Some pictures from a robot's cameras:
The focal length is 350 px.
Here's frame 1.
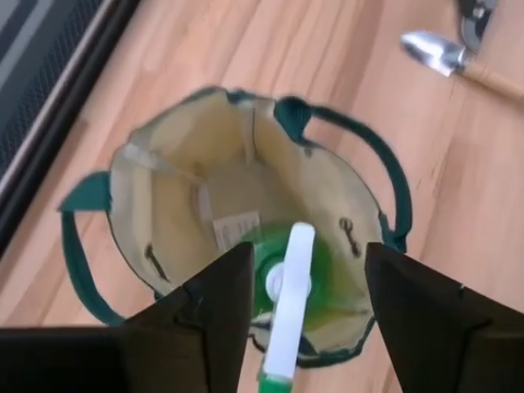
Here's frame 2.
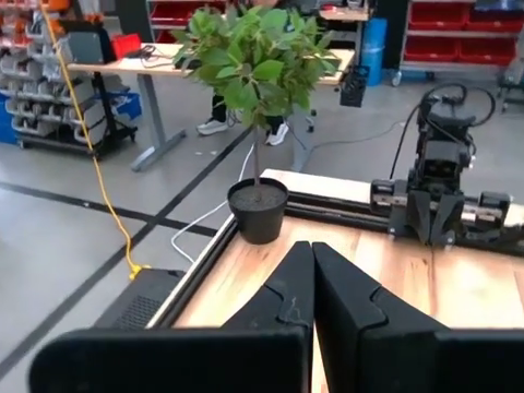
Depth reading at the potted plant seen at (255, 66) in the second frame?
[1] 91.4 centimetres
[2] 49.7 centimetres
[2]
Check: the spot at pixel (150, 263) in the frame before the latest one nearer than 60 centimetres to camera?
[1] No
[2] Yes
[2]
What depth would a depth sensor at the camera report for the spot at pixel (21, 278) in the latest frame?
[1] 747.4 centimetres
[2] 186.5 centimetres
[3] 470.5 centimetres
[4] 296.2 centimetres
[2]
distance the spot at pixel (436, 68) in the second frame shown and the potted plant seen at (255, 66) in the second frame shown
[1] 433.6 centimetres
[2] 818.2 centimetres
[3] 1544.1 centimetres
[1]
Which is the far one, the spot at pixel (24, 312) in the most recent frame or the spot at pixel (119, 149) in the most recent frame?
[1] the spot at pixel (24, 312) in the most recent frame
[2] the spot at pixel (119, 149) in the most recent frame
[2]
